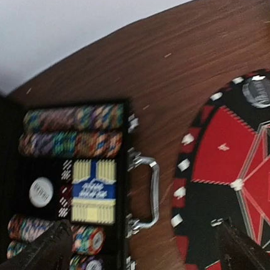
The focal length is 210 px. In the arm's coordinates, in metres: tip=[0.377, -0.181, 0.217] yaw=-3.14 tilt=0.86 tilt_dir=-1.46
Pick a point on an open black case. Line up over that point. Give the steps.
Open black case: pixel (124, 158)
Spot straight below the gripper: (163, 221)
Error right in the picture ≈ -0.052 m
Error up in the picture ≈ 0.089 m
Picture right, in the arm's axes = (cos(yaw), sin(yaw)) = (cos(-3.14), sin(-3.14)) = (-1.000, -0.002)
Picture up, in the arm's axes = (-sin(yaw), cos(yaw)) = (0.002, -1.000)
Move = error right * picture right + error up * picture up = -0.052 * (-1.000, -0.002) + 0.089 * (0.002, -1.000) = (0.052, -0.089) m
New position = tip + move = (0.377, -0.181) + (0.052, -0.089) = (0.429, -0.270) m
Length of the move = sqrt(0.052^2 + (-0.089)^2) = 0.103 m
Lined up already (within 0.02 m)? 0.103 >= 0.02, so no
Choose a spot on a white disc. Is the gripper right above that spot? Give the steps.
White disc: pixel (41, 191)
Spot straight below the gripper: (163, 221)
Error right in the picture ≈ -0.202 m
Error up in the picture ≈ 0.038 m
Picture right, in the arm's axes = (cos(yaw), sin(yaw)) = (cos(-3.14), sin(-3.14)) = (-1.000, -0.002)
Picture up, in the arm's axes = (-sin(yaw), cos(yaw)) = (0.002, -1.000)
Move = error right * picture right + error up * picture up = -0.202 * (-1.000, -0.002) + 0.038 * (0.002, -1.000) = (0.202, -0.038) m
New position = tip + move = (0.377, -0.181) + (0.202, -0.038) = (0.579, -0.219) m
Length of the move = sqrt(0.202^2 + (-0.038)^2) = 0.206 m
Lined up (within 0.02 m)? 0.206 >= 0.02, so no
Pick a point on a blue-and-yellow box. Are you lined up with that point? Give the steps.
Blue-and-yellow box: pixel (93, 189)
Spot straight below the gripper: (163, 221)
Error right in the picture ≈ -0.098 m
Error up in the picture ≈ 0.045 m
Picture right, in the arm's axes = (cos(yaw), sin(yaw)) = (cos(-3.14), sin(-3.14)) = (-1.000, -0.002)
Picture up, in the arm's axes = (-sin(yaw), cos(yaw)) = (0.002, -1.000)
Move = error right * picture right + error up * picture up = -0.098 * (-1.000, -0.002) + 0.045 * (0.002, -1.000) = (0.098, -0.045) m
New position = tip + move = (0.377, -0.181) + (0.098, -0.045) = (0.475, -0.226) m
Length of the move = sqrt(0.098^2 + (-0.045)^2) = 0.108 m
Lined up (within 0.02 m)? 0.108 >= 0.02, so no
